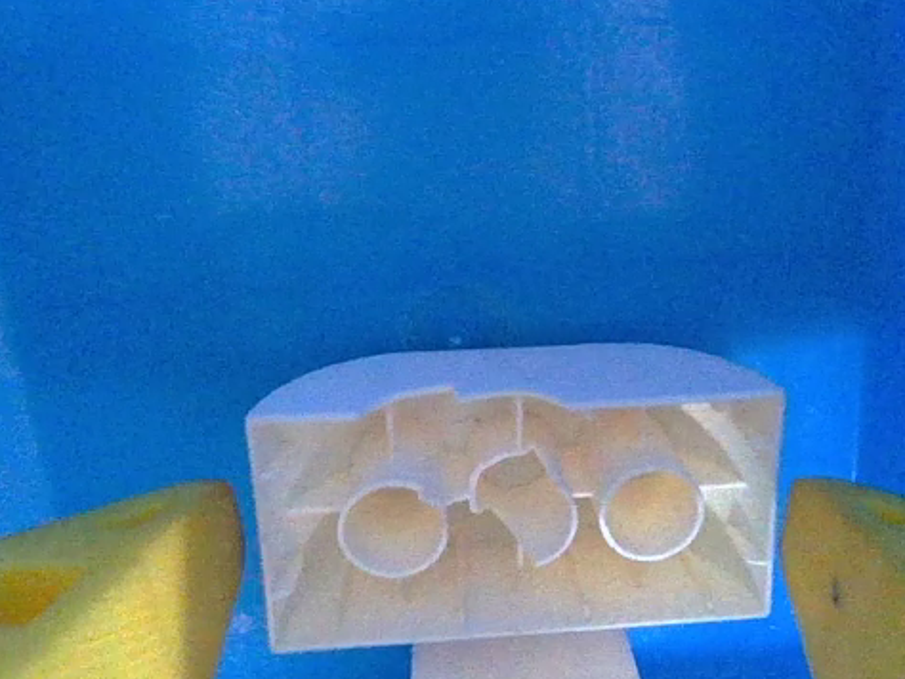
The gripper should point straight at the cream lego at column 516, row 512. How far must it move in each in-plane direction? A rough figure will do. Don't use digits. Right by one millimetre, up by one millimetre
